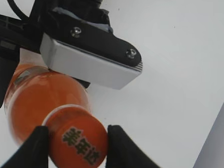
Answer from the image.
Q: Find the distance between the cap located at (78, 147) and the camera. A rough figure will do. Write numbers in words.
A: one hundred eight millimetres
